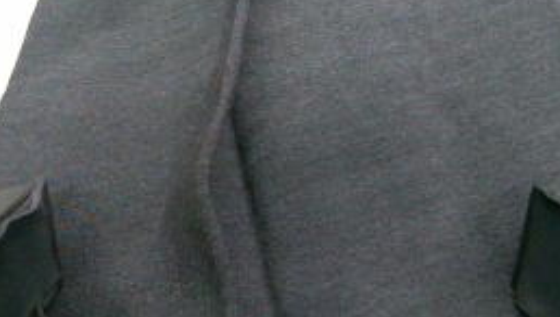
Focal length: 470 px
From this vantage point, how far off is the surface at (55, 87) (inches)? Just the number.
5.2
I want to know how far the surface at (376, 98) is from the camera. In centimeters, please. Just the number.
13.4
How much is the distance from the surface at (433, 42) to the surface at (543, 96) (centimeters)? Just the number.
3.6
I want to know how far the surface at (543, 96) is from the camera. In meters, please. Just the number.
0.137
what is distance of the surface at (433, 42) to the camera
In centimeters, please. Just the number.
15.5
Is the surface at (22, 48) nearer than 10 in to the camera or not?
yes
